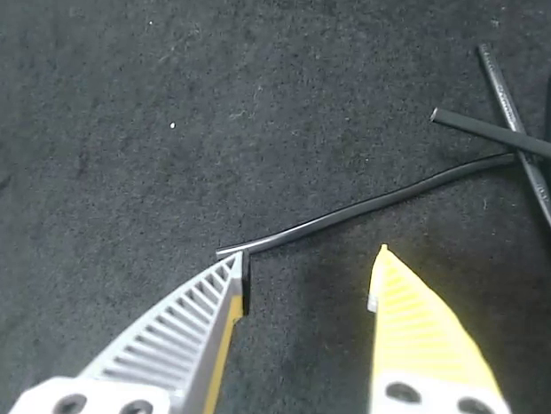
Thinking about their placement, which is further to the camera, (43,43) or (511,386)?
(43,43)

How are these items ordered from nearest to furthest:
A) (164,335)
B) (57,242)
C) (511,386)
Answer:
(164,335) < (511,386) < (57,242)

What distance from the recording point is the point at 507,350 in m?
0.145

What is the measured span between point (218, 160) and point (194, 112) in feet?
0.078

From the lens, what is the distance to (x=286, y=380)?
0.495 feet

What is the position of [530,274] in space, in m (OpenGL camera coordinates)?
(0.091, -0.024, -0.147)

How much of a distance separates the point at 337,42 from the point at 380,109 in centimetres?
3.4

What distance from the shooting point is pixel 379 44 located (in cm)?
16.5

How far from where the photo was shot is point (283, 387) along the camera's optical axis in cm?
15.1

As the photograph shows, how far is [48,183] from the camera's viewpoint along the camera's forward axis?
0.567 ft

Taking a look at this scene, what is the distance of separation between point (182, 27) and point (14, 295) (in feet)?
0.440

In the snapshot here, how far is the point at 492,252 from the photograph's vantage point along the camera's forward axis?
149 millimetres

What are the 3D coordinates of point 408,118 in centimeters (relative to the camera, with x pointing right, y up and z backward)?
(5.2, 3.5, -15.9)

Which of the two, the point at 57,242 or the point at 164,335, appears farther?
the point at 57,242

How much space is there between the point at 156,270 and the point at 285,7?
12.3 centimetres

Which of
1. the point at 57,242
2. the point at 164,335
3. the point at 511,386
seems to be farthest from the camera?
the point at 57,242

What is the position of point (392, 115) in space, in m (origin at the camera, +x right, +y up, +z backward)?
(0.046, 0.036, -0.160)

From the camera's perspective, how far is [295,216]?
15.9 cm

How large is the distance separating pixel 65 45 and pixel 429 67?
0.159 m

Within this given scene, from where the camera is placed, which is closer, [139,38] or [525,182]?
[525,182]

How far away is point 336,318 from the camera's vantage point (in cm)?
15.2

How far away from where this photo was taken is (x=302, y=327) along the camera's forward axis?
15.3cm

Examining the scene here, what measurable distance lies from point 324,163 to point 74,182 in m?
0.106
